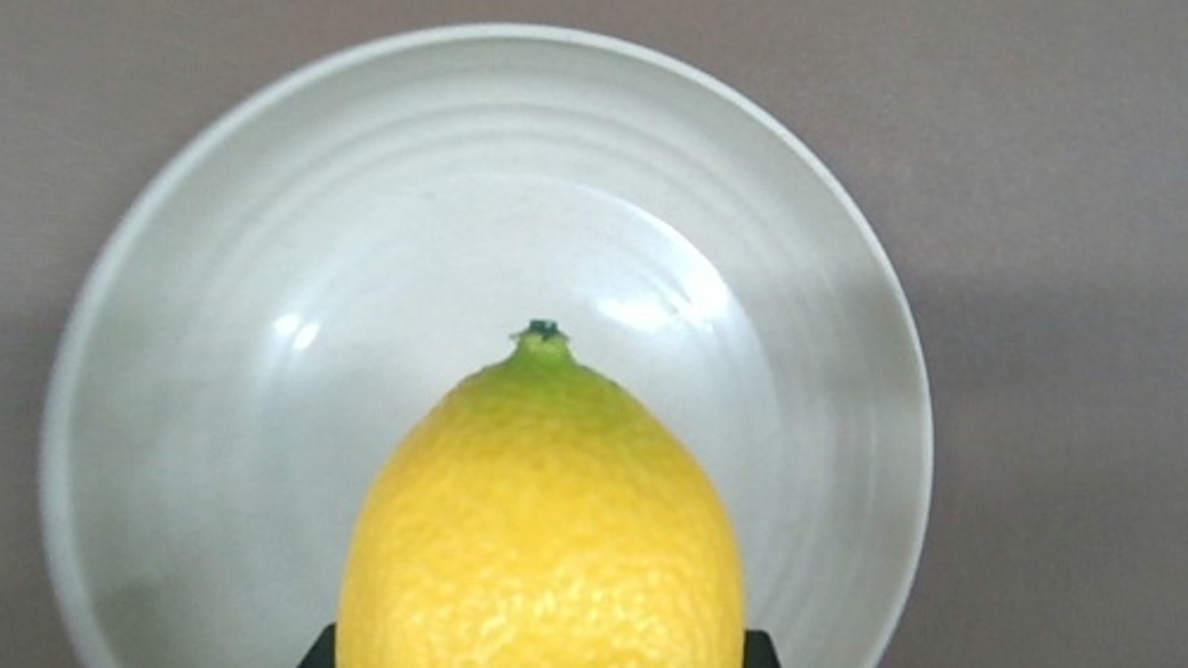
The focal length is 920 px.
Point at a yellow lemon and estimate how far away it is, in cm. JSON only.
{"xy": [542, 628], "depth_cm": 12.0}
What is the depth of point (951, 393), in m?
0.250
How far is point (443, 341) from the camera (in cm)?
21.6
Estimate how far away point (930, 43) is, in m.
0.242
